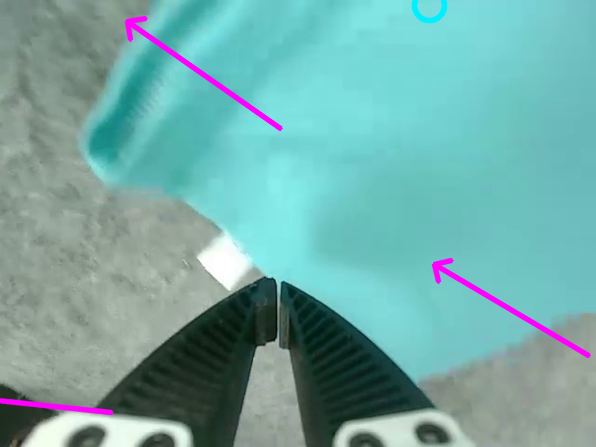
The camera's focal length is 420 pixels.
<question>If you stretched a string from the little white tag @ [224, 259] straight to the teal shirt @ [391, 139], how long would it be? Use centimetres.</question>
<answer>Approximately 8.5 cm.</answer>
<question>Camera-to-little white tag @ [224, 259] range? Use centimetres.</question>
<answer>Approximately 17.9 cm.</answer>
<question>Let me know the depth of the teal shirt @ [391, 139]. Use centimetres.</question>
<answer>Approximately 14.3 cm.</answer>
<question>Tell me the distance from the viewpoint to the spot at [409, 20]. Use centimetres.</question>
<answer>Approximately 12.2 cm.</answer>
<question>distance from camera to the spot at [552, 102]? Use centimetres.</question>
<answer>Approximately 13.3 cm.</answer>
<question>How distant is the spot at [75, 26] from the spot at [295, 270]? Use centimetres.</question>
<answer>Approximately 11.0 cm.</answer>
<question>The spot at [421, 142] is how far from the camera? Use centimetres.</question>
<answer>Approximately 14.3 cm.</answer>
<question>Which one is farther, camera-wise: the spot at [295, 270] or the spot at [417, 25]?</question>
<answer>The spot at [295, 270].</answer>
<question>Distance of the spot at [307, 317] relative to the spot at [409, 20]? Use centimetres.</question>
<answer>Approximately 9.0 cm.</answer>
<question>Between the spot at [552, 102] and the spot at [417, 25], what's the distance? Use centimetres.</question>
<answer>Approximately 5.0 cm.</answer>
